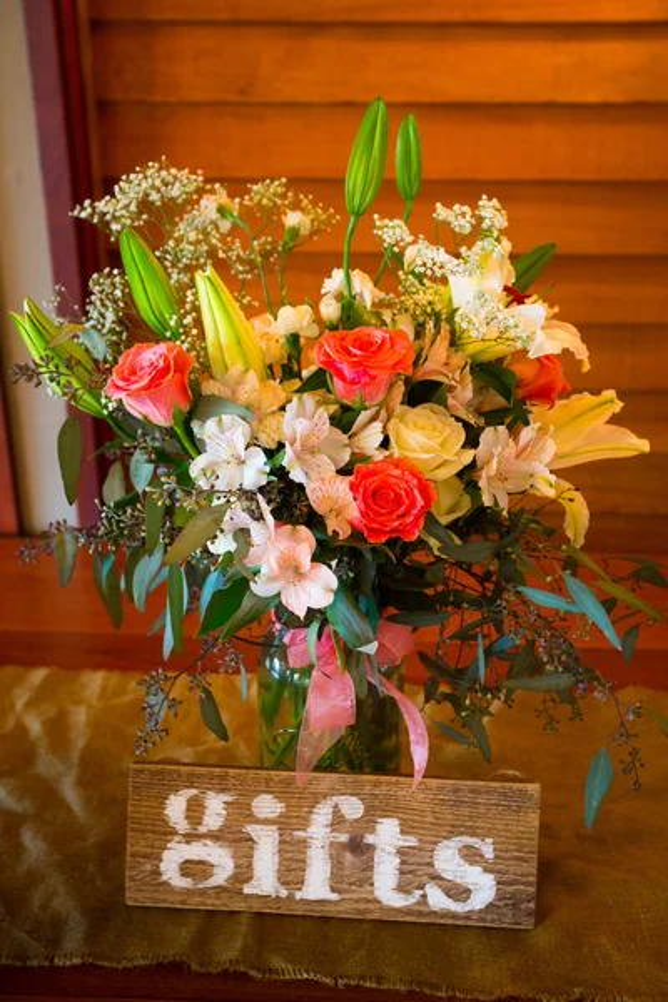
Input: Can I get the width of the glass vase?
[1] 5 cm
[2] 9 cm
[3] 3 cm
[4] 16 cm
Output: 2
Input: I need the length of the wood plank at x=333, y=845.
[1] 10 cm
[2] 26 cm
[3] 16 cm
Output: 2
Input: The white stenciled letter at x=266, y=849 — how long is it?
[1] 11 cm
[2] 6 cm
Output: 2
